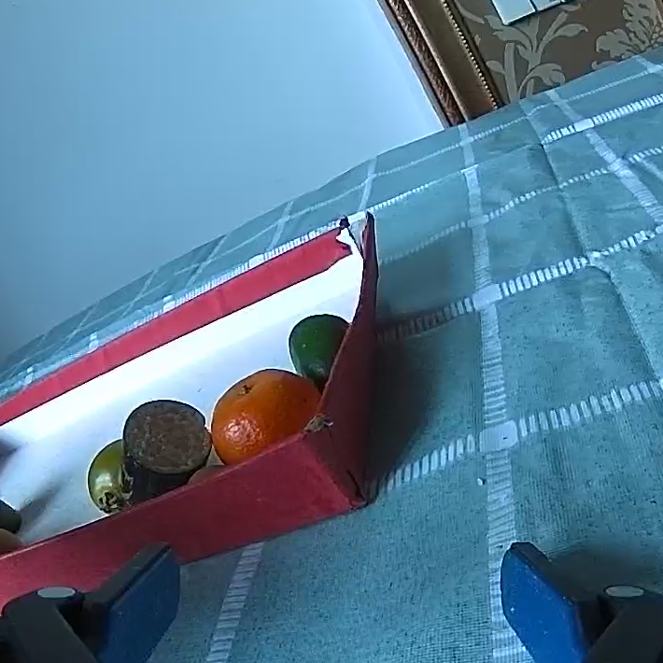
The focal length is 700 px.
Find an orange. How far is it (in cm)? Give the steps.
Location: (267, 404)
Endpoints: (212, 435), (312, 384)
Size in the image = √((312 - 212)² + (435 - 384)²) = 112 px
True size ≈ 4.2 cm
Distance = focal length · true size / size in the image = 700 · 4.2 / 112 = 26.2 cm
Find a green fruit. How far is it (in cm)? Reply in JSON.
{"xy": [314, 342], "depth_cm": 28.4}
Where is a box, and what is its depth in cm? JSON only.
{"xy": [34, 443], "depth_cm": 44.9}
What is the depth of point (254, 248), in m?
0.60
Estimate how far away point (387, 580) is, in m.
0.20
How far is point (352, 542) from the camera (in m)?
0.22
